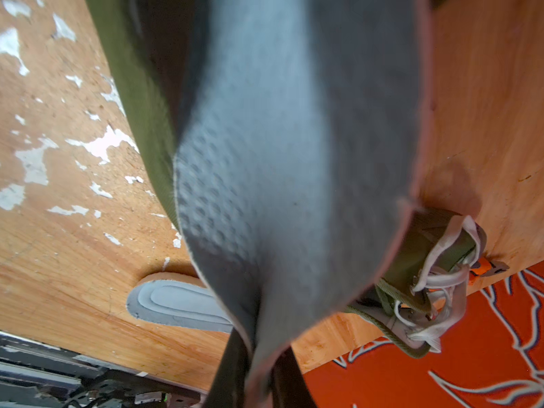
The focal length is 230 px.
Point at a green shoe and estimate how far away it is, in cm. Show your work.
Position in the image: (443, 245)
Opposite edges: (387, 337), (471, 218)
Apparent size = √((471 − 387)² + (337 − 218)²) = 146 px
Actual size ≈ 12.3 cm
Depth = focal length × actual size ÷ apparent size = 230 × 12.3 ÷ 146 = 19.4 cm
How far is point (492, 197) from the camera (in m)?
0.264
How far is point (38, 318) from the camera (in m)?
0.199
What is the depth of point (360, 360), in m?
0.508
